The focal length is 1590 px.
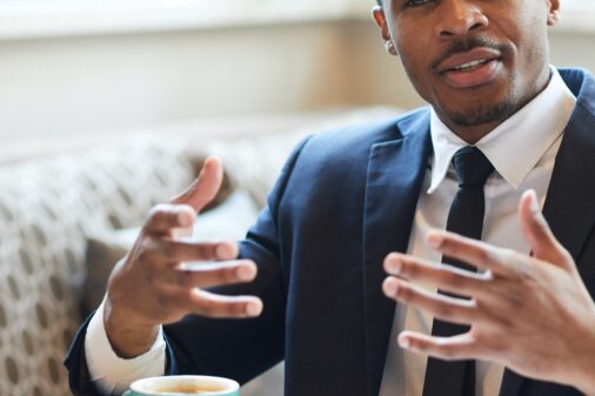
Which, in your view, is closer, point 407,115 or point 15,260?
point 407,115

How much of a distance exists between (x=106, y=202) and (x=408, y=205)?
1.16m

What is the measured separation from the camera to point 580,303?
60.6 inches

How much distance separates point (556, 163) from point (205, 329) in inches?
20.6

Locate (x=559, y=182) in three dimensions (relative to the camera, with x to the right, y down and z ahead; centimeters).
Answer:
(32, -2, 196)

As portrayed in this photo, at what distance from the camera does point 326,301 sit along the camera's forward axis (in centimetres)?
211

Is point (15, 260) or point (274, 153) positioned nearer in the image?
point (15, 260)

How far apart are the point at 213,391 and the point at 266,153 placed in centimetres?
183

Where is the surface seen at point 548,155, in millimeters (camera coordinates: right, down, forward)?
(327, -55, 2064)

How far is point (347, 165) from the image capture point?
2216mm

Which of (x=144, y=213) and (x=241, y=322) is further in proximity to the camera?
(x=144, y=213)

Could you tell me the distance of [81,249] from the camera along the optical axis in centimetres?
304

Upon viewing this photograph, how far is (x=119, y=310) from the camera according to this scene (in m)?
1.86

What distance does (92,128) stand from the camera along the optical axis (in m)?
3.71

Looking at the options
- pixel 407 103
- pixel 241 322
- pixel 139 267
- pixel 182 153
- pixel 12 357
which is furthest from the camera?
pixel 407 103

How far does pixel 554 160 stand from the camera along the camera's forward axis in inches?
80.3

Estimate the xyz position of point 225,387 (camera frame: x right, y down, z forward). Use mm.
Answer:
(-76, 199, 1675)

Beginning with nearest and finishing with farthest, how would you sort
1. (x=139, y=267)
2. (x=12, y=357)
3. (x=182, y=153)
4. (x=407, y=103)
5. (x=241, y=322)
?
(x=139, y=267) < (x=241, y=322) < (x=12, y=357) < (x=182, y=153) < (x=407, y=103)

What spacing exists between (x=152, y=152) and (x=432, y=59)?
1292mm

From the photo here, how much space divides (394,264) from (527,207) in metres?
0.14

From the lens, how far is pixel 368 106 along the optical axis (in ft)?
14.6

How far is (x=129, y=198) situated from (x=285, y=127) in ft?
2.37

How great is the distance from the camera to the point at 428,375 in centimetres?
196
